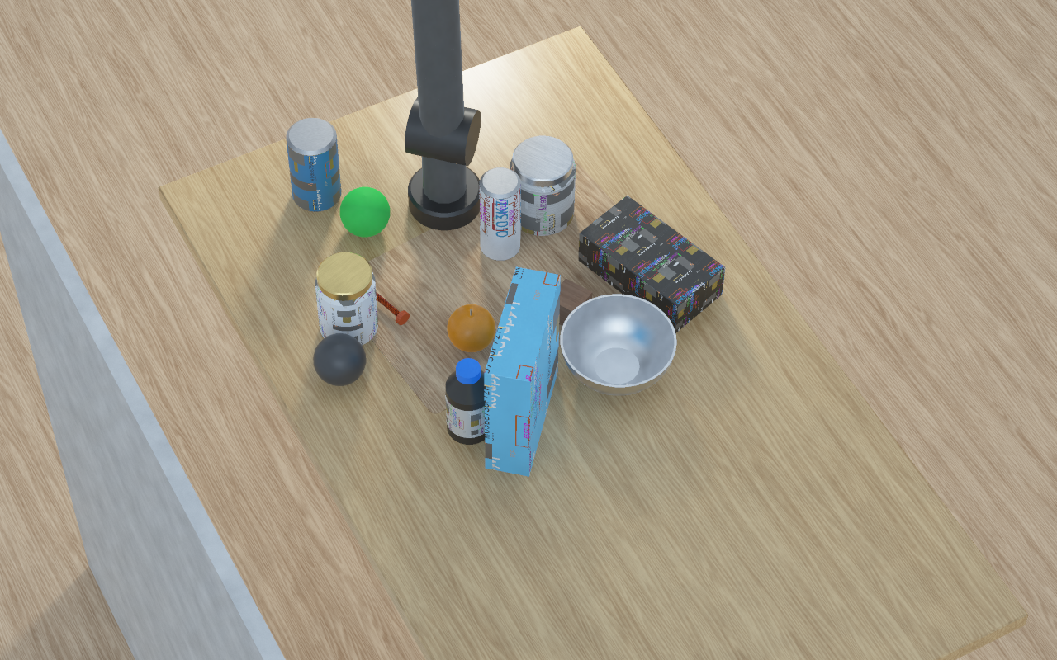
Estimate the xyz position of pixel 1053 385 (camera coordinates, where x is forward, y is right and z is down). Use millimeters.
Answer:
(4035, 891, 95)

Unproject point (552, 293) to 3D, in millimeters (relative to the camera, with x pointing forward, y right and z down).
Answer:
(2844, 29, -44)

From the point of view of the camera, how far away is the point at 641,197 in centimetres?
319.9

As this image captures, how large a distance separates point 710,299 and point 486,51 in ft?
5.026

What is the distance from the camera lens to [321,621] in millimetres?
3746

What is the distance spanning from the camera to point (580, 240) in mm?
3095

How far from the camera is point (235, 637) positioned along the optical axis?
2.576 metres

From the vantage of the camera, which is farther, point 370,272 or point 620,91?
point 620,91

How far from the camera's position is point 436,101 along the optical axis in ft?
9.765

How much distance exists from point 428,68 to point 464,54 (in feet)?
5.173

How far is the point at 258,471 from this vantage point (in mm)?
3916

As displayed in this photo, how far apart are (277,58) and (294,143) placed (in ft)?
4.682

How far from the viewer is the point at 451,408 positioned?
290.8 cm

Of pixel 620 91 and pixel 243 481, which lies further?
pixel 243 481

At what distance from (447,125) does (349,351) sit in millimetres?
316

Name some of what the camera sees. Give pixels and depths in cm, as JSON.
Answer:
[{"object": "jar", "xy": [545, 184], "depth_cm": 307.1}, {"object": "ball", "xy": [364, 212], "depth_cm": 310.3}]

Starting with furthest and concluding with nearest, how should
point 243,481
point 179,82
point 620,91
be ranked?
point 179,82 → point 243,481 → point 620,91

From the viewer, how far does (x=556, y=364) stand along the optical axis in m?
2.996
